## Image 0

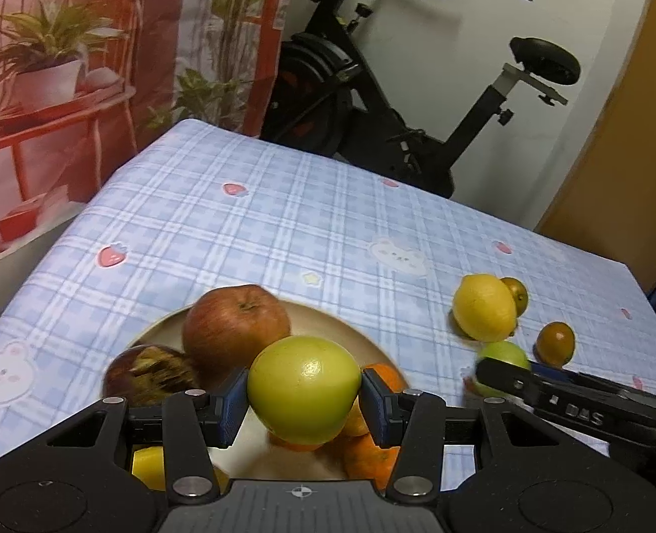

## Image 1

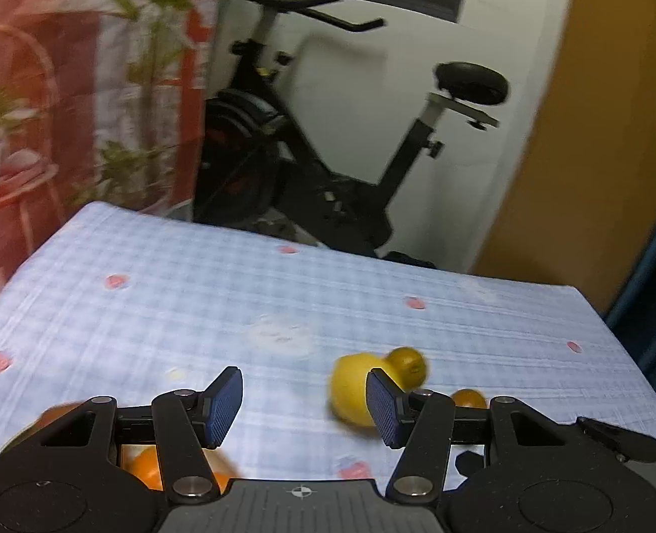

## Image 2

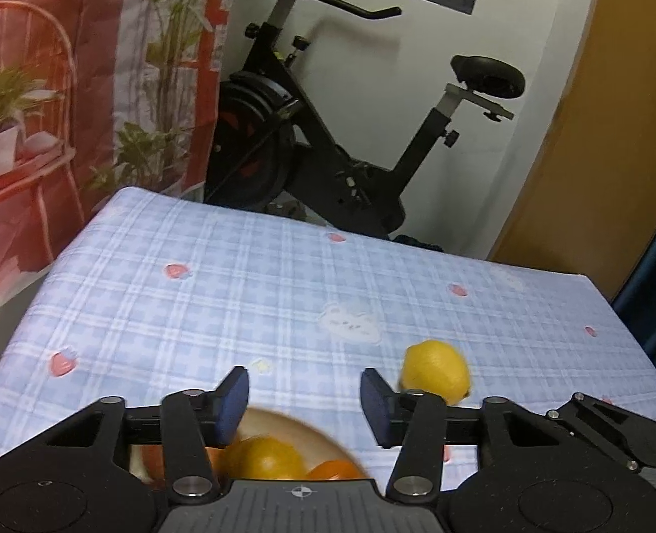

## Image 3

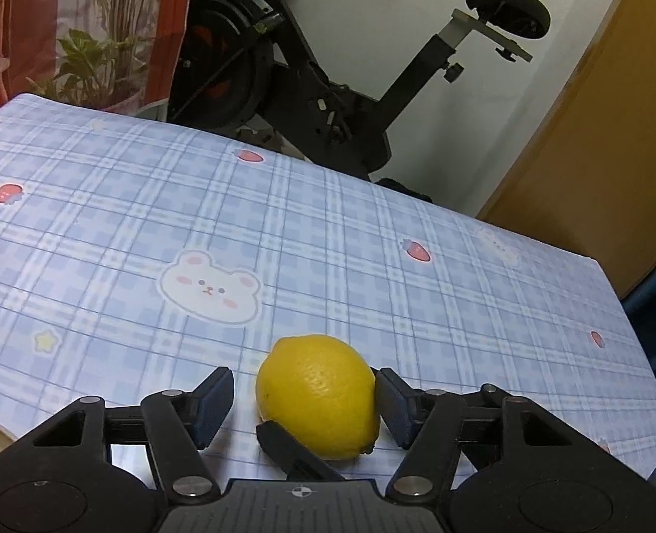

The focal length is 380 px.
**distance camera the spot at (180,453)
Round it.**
Roughly 7 cm

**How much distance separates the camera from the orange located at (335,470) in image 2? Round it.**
Roughly 21 cm

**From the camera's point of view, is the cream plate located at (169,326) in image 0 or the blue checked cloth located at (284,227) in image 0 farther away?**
The blue checked cloth

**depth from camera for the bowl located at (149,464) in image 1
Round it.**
Roughly 18 cm

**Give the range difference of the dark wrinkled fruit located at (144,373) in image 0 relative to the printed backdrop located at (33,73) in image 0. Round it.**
Roughly -29 cm

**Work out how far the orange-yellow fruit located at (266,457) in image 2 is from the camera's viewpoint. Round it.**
Roughly 17 cm

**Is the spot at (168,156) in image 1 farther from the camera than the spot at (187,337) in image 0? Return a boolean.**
True

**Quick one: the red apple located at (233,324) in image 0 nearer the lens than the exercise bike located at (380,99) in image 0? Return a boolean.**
True

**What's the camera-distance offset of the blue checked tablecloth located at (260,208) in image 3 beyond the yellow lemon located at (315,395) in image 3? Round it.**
Roughly 15 cm

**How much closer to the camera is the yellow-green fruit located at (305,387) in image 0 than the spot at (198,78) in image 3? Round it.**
86 cm

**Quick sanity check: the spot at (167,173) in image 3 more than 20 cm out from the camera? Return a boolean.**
True

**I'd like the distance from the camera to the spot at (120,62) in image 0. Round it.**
Roughly 61 cm

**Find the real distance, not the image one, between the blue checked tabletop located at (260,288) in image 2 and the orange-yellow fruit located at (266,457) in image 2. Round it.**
Roughly 23 cm

